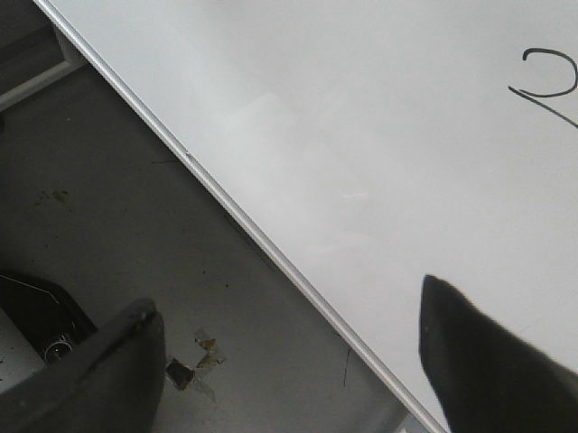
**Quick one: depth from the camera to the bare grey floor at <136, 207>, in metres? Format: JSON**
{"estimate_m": 1.194}

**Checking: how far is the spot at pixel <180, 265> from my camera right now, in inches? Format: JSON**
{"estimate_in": 45.9}

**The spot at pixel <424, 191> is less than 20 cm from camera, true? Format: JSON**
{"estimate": false}

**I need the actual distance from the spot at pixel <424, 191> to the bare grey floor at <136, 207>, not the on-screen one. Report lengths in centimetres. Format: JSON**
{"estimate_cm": 96.0}

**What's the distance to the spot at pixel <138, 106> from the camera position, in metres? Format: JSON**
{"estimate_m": 0.524}

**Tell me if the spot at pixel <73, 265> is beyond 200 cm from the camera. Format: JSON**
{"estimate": false}

